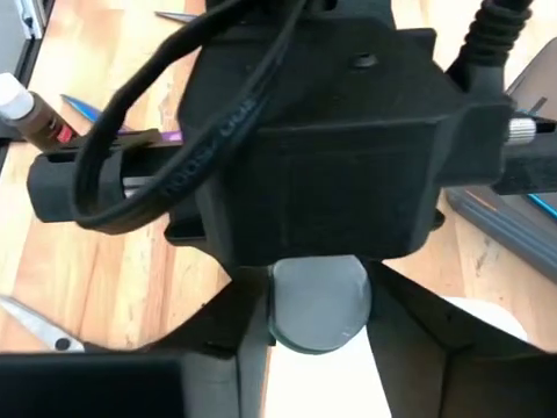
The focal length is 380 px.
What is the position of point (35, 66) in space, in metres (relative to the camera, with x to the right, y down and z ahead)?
(-0.264, -0.154, 0.401)

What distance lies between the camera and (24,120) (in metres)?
0.28

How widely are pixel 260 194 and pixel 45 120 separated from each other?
1.000 feet

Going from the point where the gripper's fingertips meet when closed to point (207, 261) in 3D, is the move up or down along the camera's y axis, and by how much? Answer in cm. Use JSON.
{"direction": "down", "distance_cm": 2.5}

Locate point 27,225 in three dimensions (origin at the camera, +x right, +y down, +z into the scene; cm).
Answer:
(-22.7, 1.5, 33.4)

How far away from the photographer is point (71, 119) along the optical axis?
1.221 ft

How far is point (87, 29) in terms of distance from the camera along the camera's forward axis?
1.357 feet

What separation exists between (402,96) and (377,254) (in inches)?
1.15

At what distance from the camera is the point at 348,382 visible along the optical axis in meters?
0.27

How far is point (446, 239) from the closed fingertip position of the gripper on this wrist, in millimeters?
231

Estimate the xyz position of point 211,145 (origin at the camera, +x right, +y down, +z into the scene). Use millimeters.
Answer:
(-10, -10, 57)

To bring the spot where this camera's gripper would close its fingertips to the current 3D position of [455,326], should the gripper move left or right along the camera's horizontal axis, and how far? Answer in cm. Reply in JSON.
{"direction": "right", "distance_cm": 2.1}

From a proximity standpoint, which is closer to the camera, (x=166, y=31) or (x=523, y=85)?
(x=523, y=85)

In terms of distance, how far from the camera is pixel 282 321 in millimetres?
90

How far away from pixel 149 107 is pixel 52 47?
149mm

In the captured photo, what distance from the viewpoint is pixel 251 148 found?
0.06 meters

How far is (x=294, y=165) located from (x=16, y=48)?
490mm

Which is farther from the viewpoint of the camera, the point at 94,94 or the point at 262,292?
the point at 94,94

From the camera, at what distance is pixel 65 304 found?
1.005 ft

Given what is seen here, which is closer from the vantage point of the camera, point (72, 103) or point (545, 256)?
point (545, 256)

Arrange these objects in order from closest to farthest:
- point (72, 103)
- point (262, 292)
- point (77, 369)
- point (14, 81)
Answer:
point (77, 369) → point (262, 292) → point (14, 81) → point (72, 103)

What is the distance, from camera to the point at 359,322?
0.298 ft

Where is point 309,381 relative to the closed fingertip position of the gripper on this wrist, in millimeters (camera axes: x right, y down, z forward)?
(12, 107, 162)

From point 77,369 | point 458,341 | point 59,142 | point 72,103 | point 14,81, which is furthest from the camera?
point 72,103

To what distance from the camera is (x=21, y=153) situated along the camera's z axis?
0.36m

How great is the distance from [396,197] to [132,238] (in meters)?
0.30
